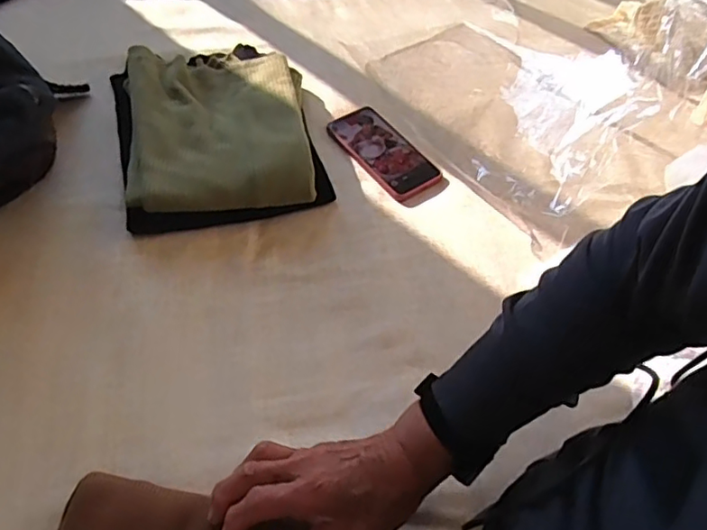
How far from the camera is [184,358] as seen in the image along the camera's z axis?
574mm

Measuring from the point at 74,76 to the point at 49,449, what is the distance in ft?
1.820

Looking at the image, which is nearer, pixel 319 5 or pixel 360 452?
pixel 360 452

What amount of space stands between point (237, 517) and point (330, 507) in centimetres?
6.7

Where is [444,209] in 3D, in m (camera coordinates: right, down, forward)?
(0.111, -0.068, 0.721)

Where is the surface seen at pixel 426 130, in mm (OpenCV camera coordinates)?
(100, -185, 806)

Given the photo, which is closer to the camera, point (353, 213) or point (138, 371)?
point (138, 371)

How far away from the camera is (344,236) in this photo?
0.700m

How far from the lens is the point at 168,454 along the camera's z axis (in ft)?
1.662

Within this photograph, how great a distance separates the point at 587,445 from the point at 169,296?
427 millimetres

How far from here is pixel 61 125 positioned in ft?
2.457

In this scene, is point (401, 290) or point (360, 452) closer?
point (360, 452)

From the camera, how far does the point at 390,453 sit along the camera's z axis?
1.412 ft

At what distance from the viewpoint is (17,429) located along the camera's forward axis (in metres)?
0.500

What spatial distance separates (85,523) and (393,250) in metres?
0.410

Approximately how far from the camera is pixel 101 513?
0.438 m

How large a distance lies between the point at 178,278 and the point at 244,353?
4.73 inches

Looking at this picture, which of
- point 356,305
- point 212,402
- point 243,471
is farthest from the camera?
point 356,305

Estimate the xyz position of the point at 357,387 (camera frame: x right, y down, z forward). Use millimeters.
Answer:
(4, 120, 576)

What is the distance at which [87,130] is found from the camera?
0.749m

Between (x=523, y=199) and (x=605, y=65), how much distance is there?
0.688 feet

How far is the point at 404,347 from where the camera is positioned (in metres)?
0.607

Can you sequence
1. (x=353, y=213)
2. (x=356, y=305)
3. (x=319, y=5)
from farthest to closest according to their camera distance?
(x=319, y=5)
(x=353, y=213)
(x=356, y=305)
